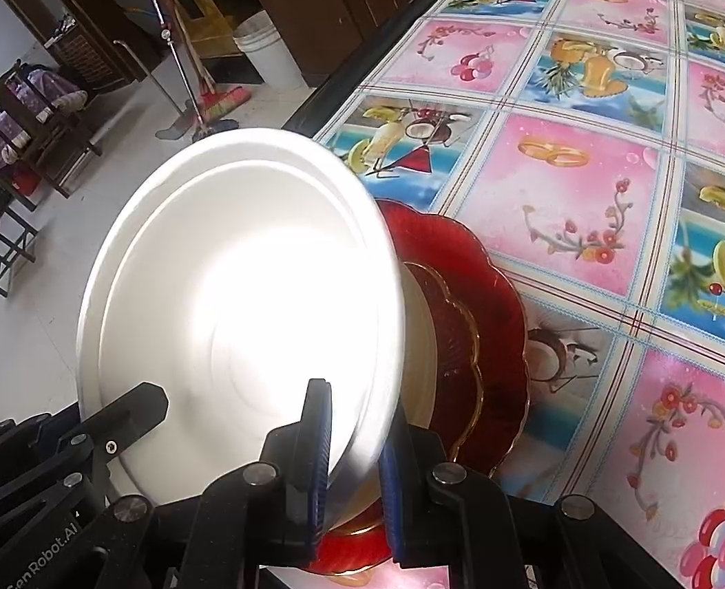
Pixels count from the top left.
From the lens, point column 308, row 171 is about 130 mm away.
Of point column 285, row 448 and point column 589, row 336, the one with the larger depth is point column 589, row 336.
The image puts point column 292, row 290 at a depth of 167 mm.
The camera's distance to point column 606, row 260 comes out to 223 mm.
The estimated depth of point column 412, row 81 from the camera is 362 mm.
